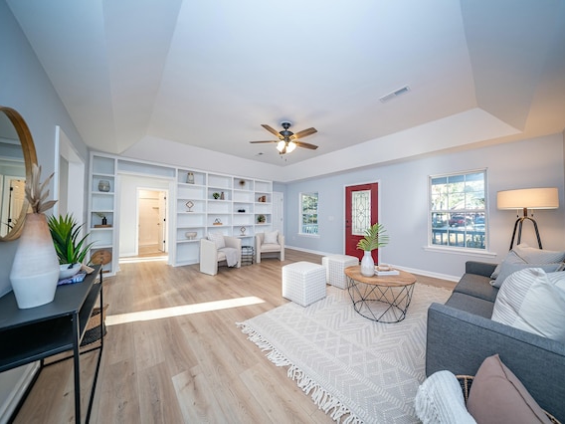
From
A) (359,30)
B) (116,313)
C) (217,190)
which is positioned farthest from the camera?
(217,190)

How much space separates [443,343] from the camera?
1.11 metres

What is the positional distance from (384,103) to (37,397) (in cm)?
437

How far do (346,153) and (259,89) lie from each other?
2898mm

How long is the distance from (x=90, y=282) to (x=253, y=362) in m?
1.35

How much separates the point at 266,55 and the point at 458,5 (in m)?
1.61

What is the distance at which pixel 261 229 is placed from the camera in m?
6.34

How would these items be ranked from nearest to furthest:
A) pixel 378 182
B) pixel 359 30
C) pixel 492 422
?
pixel 492 422, pixel 359 30, pixel 378 182

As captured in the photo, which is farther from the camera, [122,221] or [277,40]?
[122,221]

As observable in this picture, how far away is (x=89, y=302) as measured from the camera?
157cm

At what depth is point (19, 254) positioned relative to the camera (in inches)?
41.9

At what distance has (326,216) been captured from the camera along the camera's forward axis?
5.95m

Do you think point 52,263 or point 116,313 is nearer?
point 52,263

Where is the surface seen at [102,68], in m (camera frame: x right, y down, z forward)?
(-1.50, -1.21, 1.78)

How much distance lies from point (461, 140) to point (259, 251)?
176 inches

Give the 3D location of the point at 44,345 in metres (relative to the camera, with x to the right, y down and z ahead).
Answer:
(-1.13, 0.63, 1.02)

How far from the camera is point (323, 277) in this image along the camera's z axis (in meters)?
2.83

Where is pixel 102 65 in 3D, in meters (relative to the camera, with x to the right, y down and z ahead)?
(-1.47, -1.21, 1.75)

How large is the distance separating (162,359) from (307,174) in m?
5.09

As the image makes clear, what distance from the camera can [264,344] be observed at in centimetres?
188

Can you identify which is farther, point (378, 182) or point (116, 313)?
point (378, 182)

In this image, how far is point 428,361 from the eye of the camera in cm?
121

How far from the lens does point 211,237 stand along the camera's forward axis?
15.3 ft
